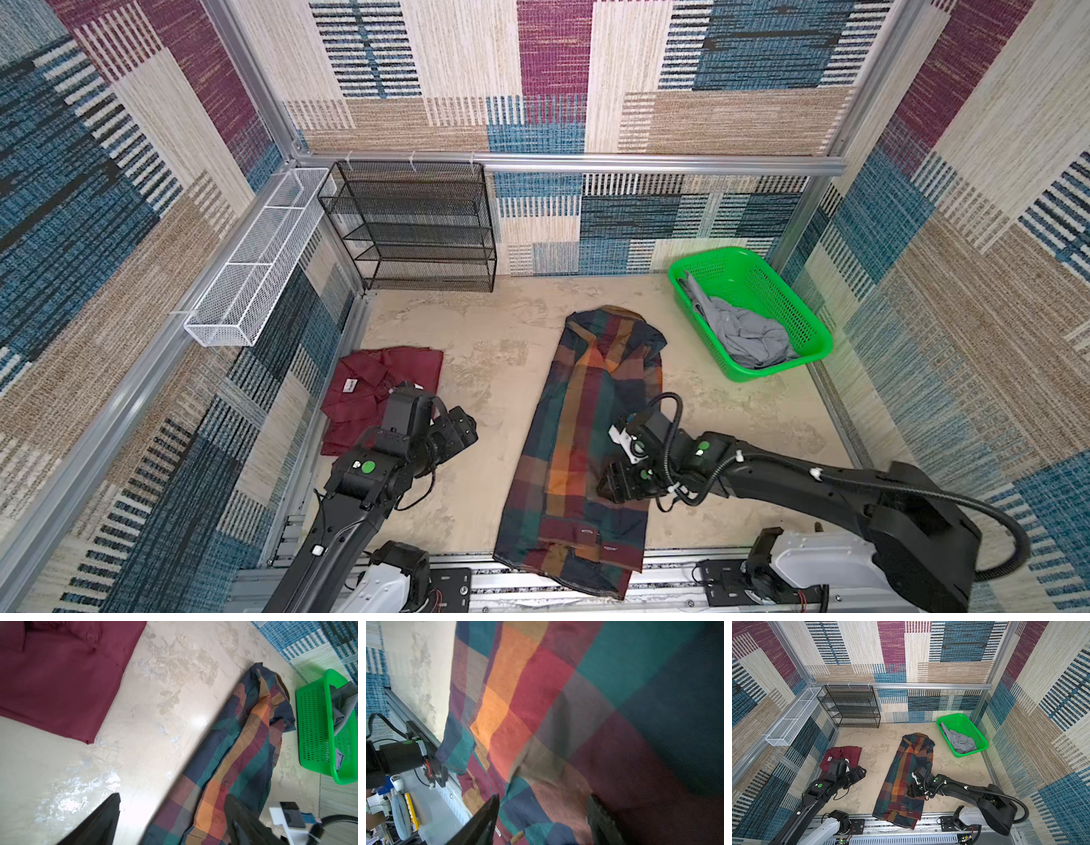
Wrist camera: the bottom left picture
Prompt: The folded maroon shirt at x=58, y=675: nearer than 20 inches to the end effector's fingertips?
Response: Yes

